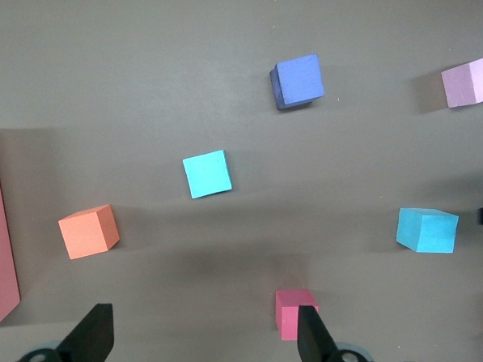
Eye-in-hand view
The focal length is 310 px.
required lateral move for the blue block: Left.
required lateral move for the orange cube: Left.
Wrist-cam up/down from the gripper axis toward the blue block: Up.
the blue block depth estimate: 45.9 cm.
